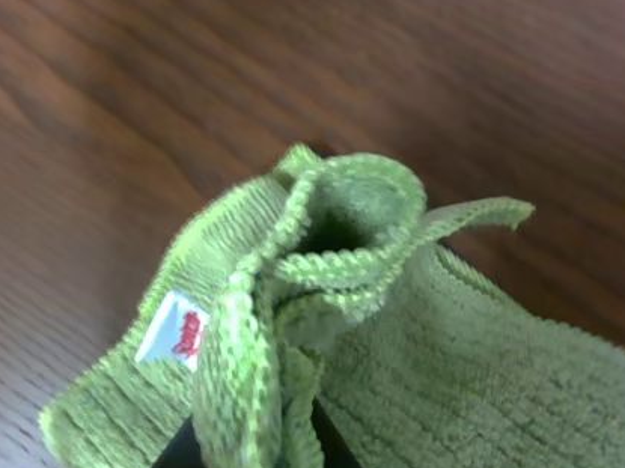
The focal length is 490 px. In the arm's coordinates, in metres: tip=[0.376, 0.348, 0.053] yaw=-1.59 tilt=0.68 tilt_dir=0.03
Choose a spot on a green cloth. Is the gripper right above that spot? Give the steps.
Green cloth: at (509, 423)
Spot straight below the gripper: (255, 429)
Offset right in the picture ≈ 0.066 m
Offset up in the picture ≈ -0.002 m
Picture right, in the arm's axes = (cos(yaw), sin(yaw)) = (cos(-1.59), sin(-1.59)) = (-0.019, -1.000)
Picture up, in the arm's axes = (-sin(yaw), cos(yaw)) = (1.000, -0.019)
Move = offset right × picture right + offset up × picture up = 0.066 × (-0.019, -1.000) + (-0.002) × (1.000, -0.019) = (-0.003, -0.066) m
Goal = tip + move = (0.376, 0.348) + (-0.003, -0.066) = (0.373, 0.282) m
Distance to move = √((-0.003)² + (-0.066)²) = 0.066 m
Lined up (within 0.02 m)? 0.066 ≥ 0.02, so no
